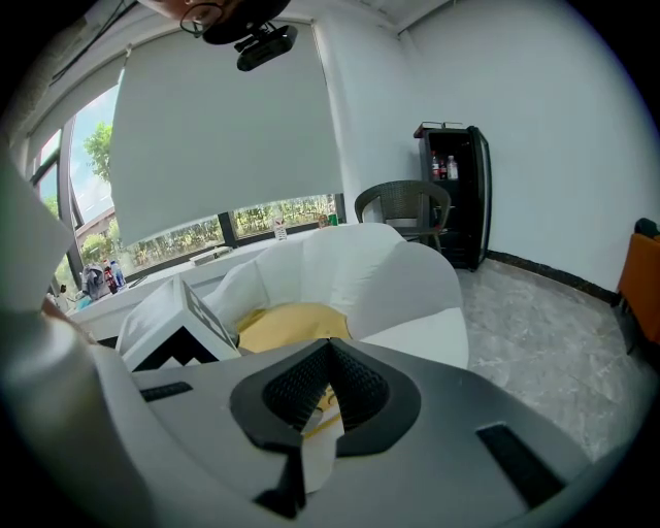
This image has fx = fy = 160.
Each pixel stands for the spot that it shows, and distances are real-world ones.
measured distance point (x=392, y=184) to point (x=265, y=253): 93 centimeters
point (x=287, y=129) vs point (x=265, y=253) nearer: point (x=265, y=253)
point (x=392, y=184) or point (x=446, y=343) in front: point (x=446, y=343)
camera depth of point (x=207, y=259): 76 centimeters
